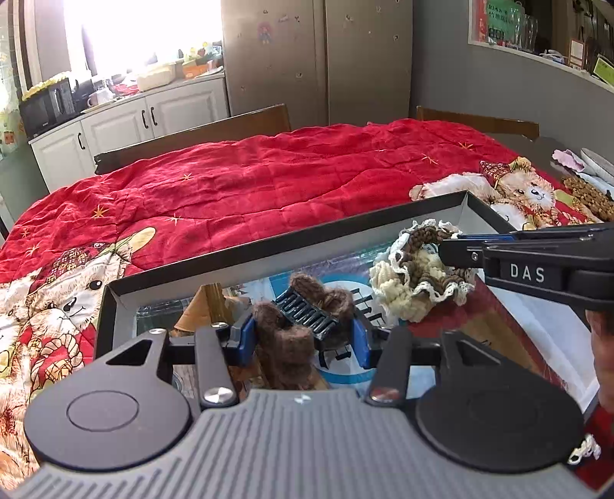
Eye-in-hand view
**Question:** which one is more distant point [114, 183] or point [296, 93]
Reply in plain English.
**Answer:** Probably point [296, 93].

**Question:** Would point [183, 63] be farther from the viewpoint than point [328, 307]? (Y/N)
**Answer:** Y

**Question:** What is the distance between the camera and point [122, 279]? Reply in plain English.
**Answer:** The camera is 6.8 inches from point [122, 279].

